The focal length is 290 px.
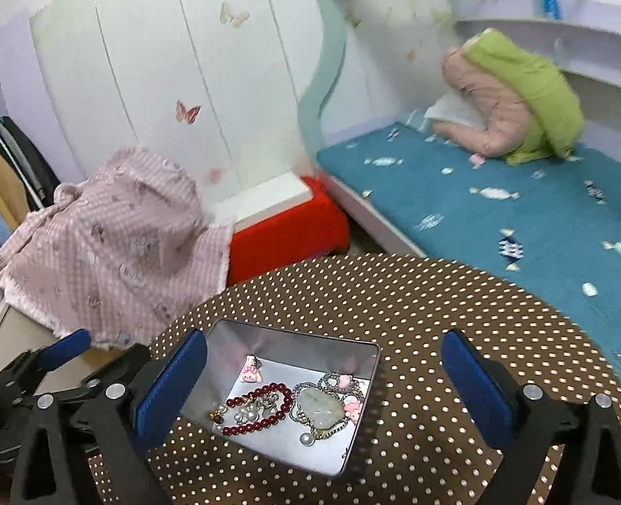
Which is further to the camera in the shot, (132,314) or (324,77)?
(324,77)

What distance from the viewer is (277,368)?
0.863 feet

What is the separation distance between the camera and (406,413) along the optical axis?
7.78 inches

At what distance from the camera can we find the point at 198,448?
212mm

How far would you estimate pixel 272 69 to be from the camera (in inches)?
46.19

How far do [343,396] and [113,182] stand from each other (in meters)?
0.97

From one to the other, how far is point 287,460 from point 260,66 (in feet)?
4.68

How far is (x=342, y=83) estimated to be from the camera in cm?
130.4

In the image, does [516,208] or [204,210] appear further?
[204,210]

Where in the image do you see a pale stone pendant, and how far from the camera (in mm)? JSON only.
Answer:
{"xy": [321, 407], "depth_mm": 209}

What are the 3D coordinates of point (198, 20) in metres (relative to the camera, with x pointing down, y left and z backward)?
(-1.038, 0.520, -0.928)

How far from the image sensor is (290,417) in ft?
0.72

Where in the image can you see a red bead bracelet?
(254, 425)

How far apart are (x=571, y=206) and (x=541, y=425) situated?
3.301 ft

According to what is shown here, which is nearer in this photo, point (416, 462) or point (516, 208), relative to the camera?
point (416, 462)

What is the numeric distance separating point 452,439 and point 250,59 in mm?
1453

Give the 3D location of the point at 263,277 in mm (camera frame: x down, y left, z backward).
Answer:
(33, 61, -378)

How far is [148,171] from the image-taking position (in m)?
0.97

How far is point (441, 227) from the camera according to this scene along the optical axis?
773 millimetres

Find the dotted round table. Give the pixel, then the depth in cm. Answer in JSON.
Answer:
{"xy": [423, 305], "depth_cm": 27.2}

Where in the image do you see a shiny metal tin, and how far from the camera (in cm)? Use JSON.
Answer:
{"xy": [295, 337], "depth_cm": 21.4}
